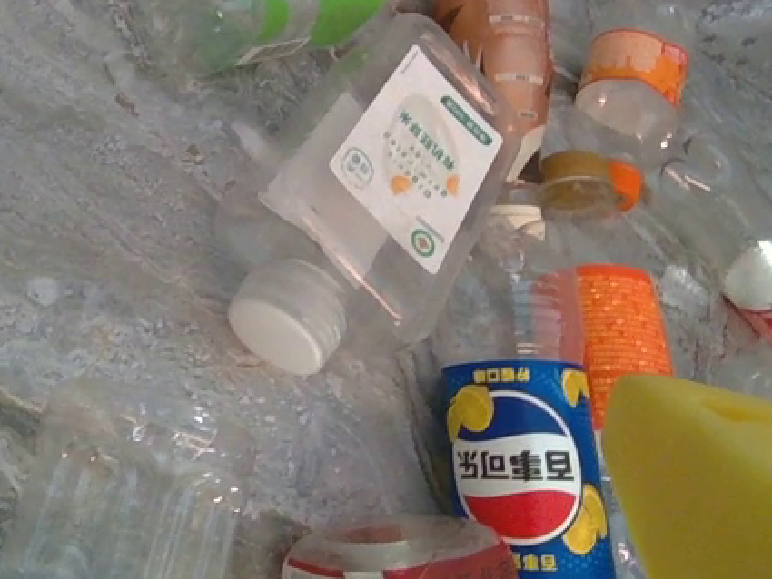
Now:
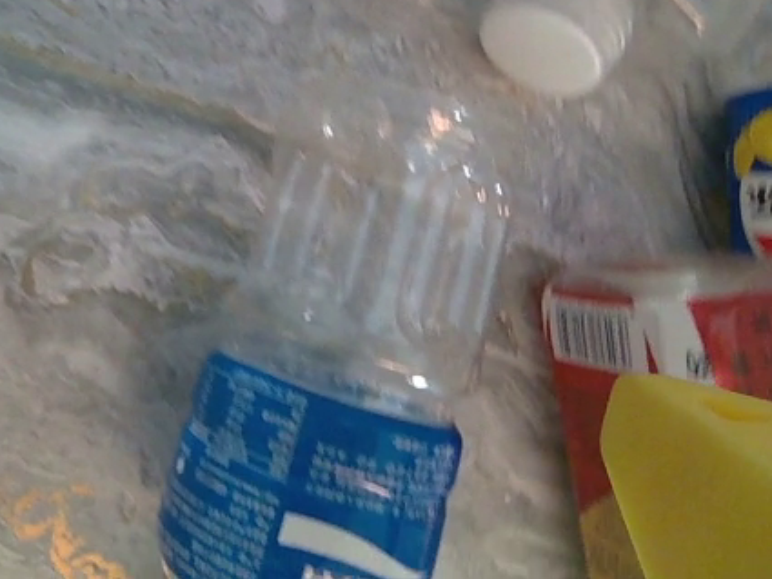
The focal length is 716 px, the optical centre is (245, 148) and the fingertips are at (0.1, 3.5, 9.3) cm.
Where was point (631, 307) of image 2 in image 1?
[342, 577]
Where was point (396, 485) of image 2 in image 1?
out of view
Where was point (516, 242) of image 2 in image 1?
[263, 510]
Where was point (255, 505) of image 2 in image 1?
out of view
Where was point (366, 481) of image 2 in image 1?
out of view
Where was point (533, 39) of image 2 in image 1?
[267, 329]
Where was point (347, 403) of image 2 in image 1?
out of view
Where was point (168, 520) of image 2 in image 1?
out of view
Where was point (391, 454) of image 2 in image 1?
out of view
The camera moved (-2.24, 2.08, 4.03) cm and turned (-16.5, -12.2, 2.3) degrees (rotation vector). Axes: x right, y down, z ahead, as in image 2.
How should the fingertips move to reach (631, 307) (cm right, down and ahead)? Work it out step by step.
In image 1: (342, 577)
Lens distortion: small
Without the rotation = (342, 577) rotated by (16.5, 12.2, -2.3) degrees = (496, 339)
Disparity in x = 496 − 631 = -135 px
Pixels from centre = 496 − 245 = 251 px
Depth = (focal length × move right − pixels from centre × move ahead) ÷ disparity = (716 × (-2.24) − 251 × 4.03) ÷ (-135) = (-1603.84 − 1011.53) ÷ (-135) = -2615.37 ÷ (-135) = 19.4 cm
Right of the camera = (x − centre x) × depth ÷ focal length = (631 − 245) × 19.4 ÷ 716 = 10.5 cm
Down from the camera = (y − centre y) × depth ÷ focal length = (307 − 148) × 19.4 ÷ 716 = 4.3 cm
From the fingertips = (right, down, depth) − fingertips = (10.5, 4.3, 19.4) − (0.1, 3.5, 9.3) = (10.4, 0.8, 10.1) cm
Would closing now pinch that exact spot? no
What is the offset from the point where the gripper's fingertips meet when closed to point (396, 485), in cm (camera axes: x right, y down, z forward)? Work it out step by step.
In image 1: out of view, so can't triangulate
Depth by eye ≈ 14.3 cm
Right of the camera = (x − centre x) × depth ÷ focal length = (396 − 245) × 14.3 ÷ 716 = 3.0 cm
Down from the camera = (y − centre y) × depth ÷ focal length = (485 − 148) × 14.3 ÷ 716 = 6.7 cm
From the fingertips = (right, down, depth) − fingertips = (3.0, 6.7, 14.3) − (0.1, 3.5, 9.3) = (2.9, 3.2, 5.0) cm
Would closing now pinch that exact spot? no
